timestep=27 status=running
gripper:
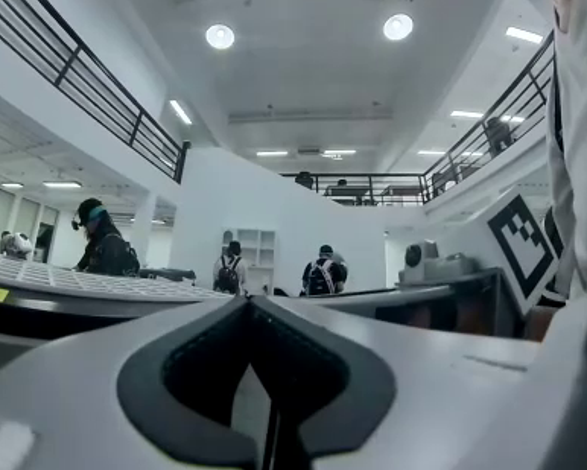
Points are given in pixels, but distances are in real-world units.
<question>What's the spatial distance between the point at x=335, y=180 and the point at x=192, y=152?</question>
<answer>4.15 m</answer>
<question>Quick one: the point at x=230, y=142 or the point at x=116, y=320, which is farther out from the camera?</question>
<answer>the point at x=230, y=142</answer>
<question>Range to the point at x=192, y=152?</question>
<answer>4.59 m</answer>
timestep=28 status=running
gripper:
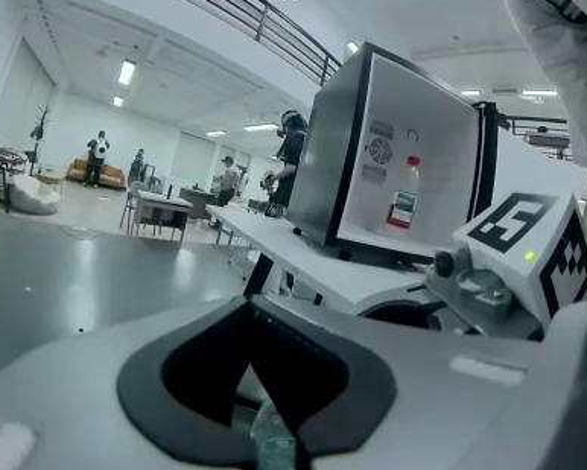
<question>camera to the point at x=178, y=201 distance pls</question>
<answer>2.55 m</answer>
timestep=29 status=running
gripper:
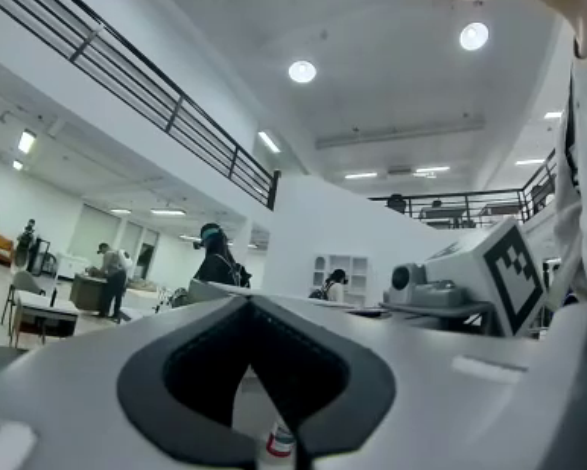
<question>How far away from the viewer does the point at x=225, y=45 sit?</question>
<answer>3.41 m</answer>
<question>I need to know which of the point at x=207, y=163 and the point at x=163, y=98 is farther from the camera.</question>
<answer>the point at x=207, y=163</answer>
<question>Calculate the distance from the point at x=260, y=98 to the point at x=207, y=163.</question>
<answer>2.55 m</answer>
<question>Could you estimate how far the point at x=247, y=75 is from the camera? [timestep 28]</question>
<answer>2.60 m</answer>
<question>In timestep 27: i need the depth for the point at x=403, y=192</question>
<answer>6.33 m</answer>
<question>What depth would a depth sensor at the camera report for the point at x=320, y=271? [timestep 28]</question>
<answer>0.36 m</answer>
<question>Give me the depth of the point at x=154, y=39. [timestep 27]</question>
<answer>2.68 m</answer>
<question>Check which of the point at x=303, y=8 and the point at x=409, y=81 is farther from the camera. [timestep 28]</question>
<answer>the point at x=303, y=8</answer>
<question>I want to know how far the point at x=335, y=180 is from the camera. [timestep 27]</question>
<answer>6.73 m</answer>
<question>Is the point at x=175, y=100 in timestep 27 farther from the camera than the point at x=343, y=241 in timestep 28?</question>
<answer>yep</answer>
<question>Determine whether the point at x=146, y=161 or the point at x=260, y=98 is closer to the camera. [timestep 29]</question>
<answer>the point at x=146, y=161</answer>
